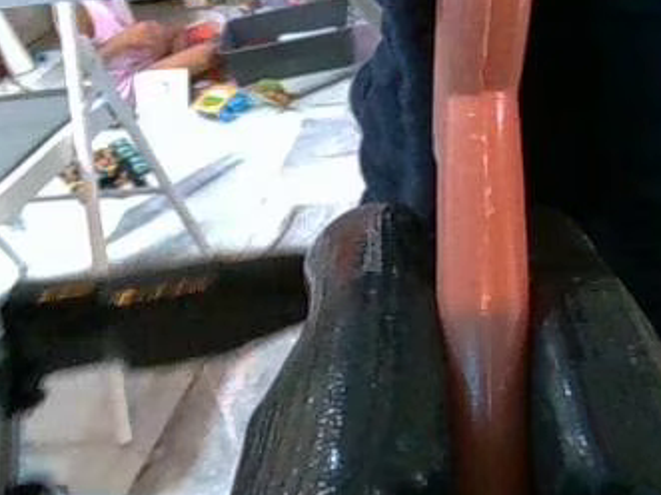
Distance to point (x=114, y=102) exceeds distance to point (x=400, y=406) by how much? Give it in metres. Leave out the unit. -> 1.175
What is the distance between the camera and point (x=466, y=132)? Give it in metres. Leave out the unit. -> 0.073
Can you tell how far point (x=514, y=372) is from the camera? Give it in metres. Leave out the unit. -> 0.067
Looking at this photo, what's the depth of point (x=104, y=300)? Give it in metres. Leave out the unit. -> 0.165
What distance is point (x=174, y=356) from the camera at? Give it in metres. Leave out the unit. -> 0.173
